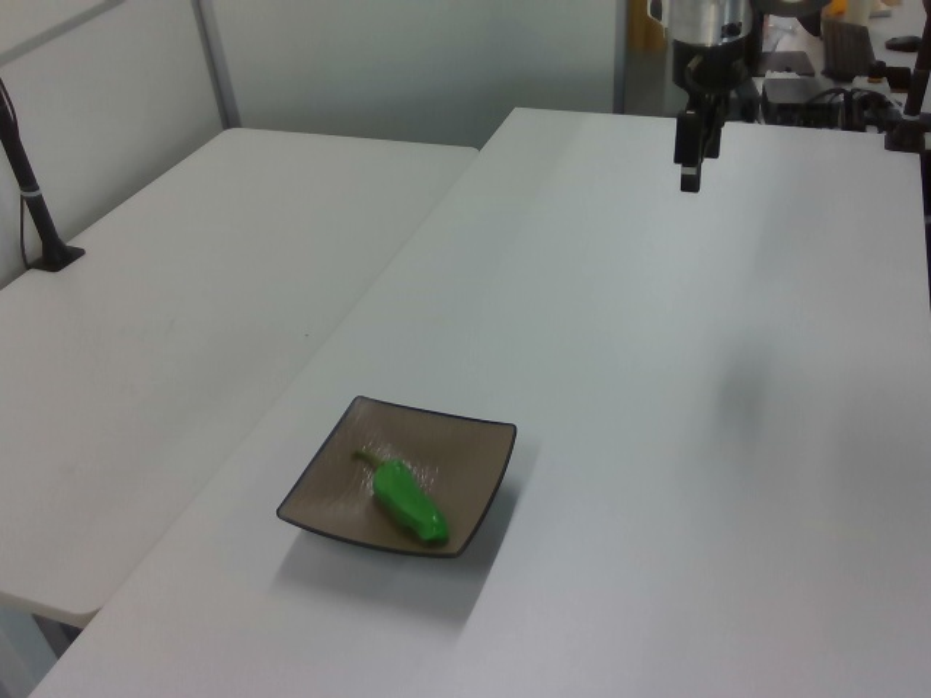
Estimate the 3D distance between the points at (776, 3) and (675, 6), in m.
0.146
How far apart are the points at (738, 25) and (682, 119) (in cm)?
10.9
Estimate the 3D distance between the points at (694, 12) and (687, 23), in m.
0.015
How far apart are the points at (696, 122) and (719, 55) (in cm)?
7.2
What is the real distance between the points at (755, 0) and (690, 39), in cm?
11.5
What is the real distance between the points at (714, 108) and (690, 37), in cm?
9.5
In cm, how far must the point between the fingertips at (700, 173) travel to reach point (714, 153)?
4.5
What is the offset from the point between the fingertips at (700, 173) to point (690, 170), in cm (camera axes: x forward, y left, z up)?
-5.1, 2.5, -0.7
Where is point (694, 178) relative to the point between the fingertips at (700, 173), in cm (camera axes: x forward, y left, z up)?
-5.5, 2.1, -1.6
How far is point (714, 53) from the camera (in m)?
0.955
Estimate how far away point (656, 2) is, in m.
0.997
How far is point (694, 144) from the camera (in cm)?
98.0
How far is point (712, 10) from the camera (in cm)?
91.7
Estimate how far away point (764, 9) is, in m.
0.840
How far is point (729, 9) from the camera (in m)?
0.916
